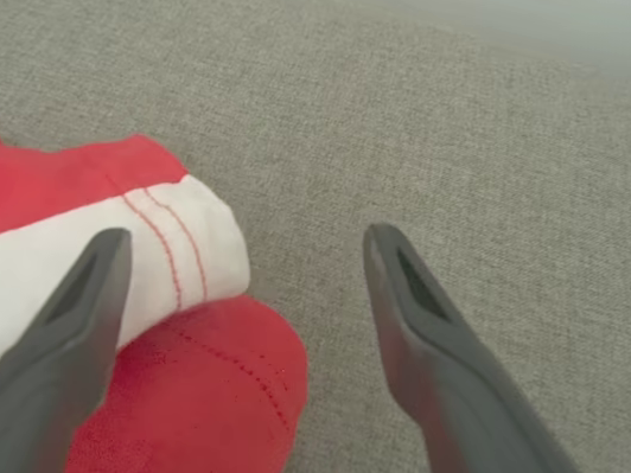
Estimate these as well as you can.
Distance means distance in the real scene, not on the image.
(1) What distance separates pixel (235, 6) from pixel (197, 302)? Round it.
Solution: 6 inches
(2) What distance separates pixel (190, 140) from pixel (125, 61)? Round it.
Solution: 2 inches
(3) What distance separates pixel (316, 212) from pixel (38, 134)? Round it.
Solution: 4 inches
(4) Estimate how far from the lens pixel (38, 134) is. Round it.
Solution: 7 inches
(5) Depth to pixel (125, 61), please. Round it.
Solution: 8 inches
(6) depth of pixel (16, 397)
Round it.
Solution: 3 inches
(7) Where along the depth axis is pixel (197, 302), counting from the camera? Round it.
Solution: 5 inches
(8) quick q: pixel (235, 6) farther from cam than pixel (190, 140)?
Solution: yep
